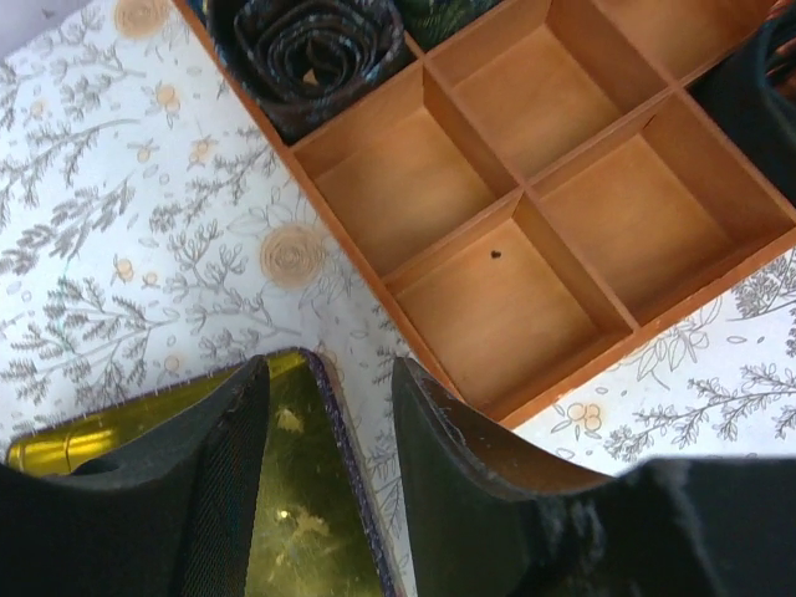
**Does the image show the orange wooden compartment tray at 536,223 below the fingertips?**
No.

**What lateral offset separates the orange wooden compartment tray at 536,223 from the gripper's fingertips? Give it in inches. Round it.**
It comes to 4 inches right.

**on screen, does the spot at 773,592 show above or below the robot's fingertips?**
The spot at 773,592 appears below the robot's fingertips in the camera image.

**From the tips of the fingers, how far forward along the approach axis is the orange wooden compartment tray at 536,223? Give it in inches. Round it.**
Something like 5 inches.

